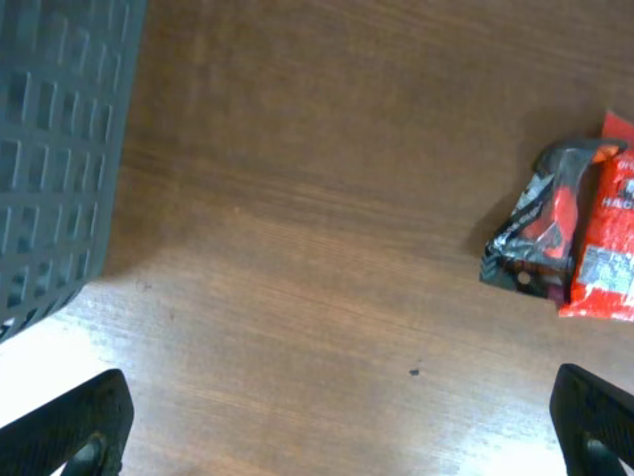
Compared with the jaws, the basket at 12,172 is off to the left.
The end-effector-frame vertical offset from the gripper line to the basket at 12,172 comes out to 0.2 centimetres up.
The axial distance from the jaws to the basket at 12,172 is 15.6 centimetres.
